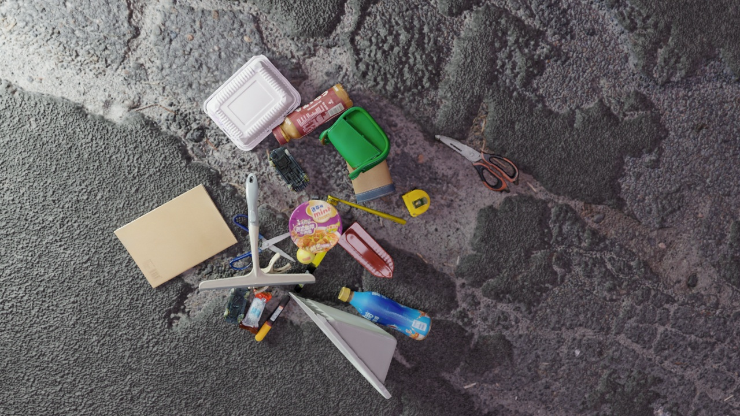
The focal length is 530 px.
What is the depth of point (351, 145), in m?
1.080
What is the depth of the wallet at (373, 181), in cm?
116.3
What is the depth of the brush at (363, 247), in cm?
117.4
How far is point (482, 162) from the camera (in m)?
1.188
